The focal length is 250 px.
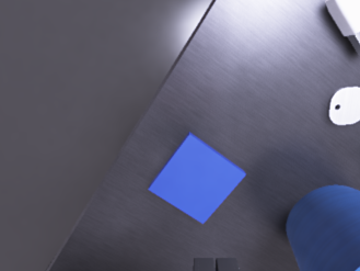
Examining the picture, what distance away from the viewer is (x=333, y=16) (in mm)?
149

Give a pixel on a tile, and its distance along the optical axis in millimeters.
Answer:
(196, 178), 165 millimeters

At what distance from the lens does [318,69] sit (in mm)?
158

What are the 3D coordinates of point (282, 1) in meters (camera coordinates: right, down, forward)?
(0.059, -0.074, 0.150)

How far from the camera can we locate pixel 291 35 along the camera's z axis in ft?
0.504

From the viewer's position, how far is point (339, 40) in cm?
15.5

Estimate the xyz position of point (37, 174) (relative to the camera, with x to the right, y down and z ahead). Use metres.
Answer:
(-0.666, 0.191, 1.131)

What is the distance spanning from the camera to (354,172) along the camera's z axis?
17.5 cm

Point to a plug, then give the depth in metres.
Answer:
(354,18), 0.141 metres

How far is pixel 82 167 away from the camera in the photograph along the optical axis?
1.128 metres

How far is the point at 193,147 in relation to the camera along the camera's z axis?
16.0 centimetres

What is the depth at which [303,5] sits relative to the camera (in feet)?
0.492

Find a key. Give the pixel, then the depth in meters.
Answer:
[354,104], 0.160 meters
